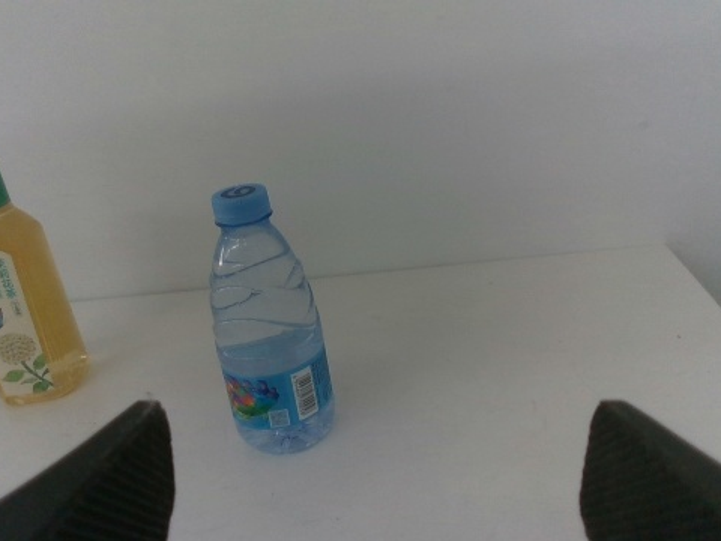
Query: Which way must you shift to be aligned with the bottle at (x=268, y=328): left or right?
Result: Confirmed: left.
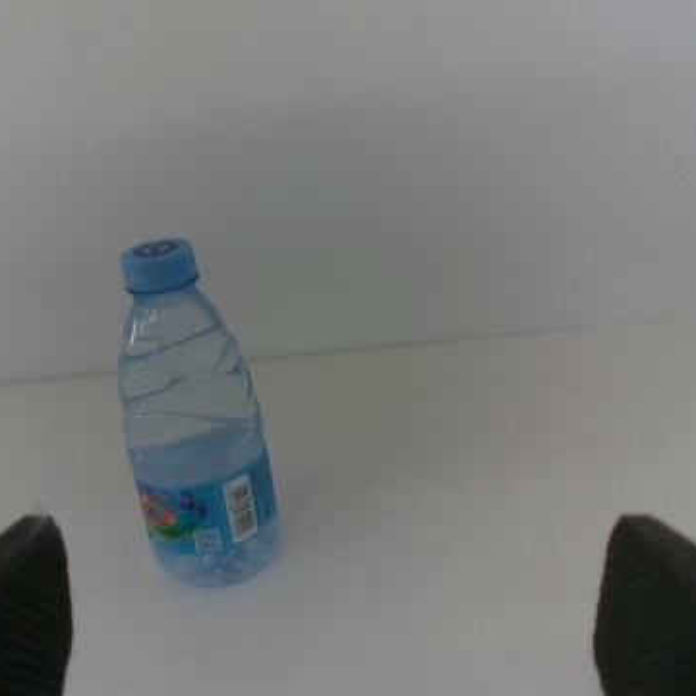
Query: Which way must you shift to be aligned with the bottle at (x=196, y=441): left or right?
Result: Confirmed: left.
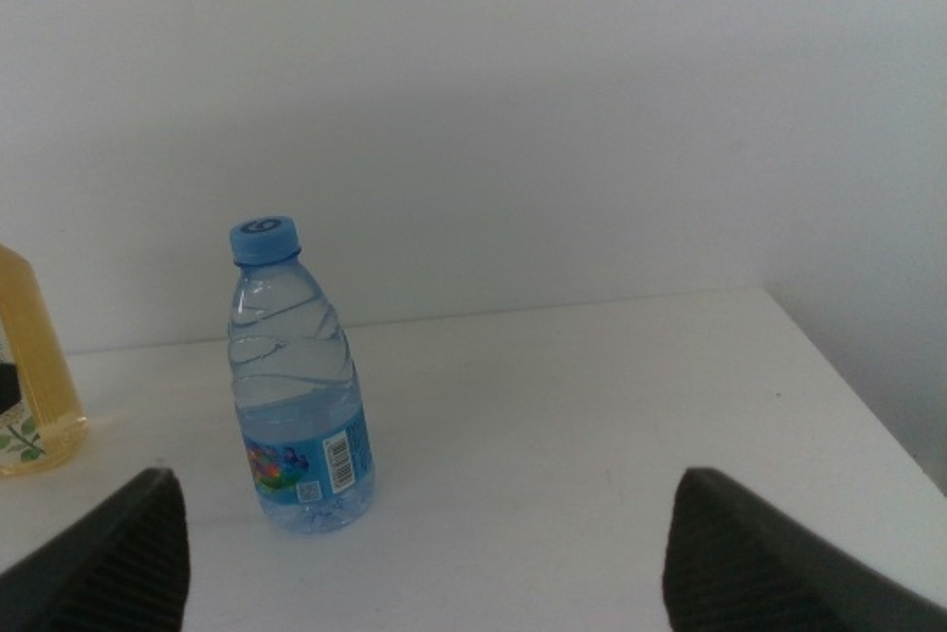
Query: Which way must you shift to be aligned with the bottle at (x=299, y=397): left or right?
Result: Confirmed: left.
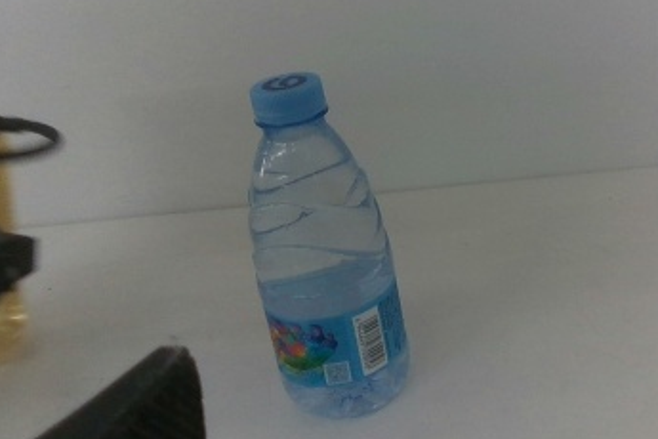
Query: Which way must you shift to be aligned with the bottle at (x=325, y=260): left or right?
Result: Confirmed: left.
